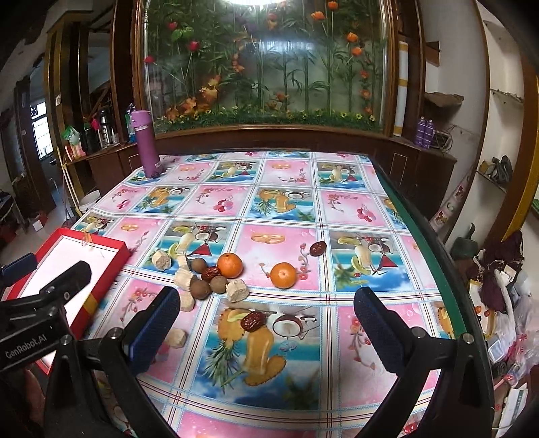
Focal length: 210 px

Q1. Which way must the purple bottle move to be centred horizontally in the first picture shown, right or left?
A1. Right

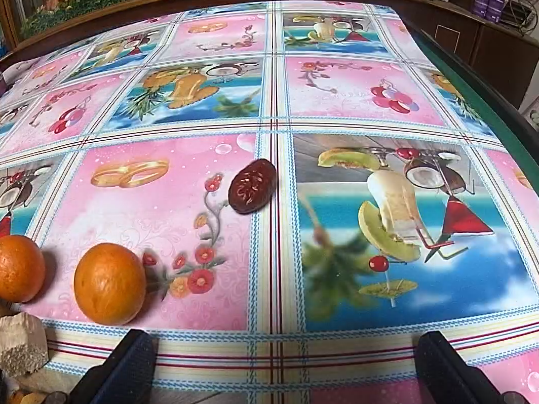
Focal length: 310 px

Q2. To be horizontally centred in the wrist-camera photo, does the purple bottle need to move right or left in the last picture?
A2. Left

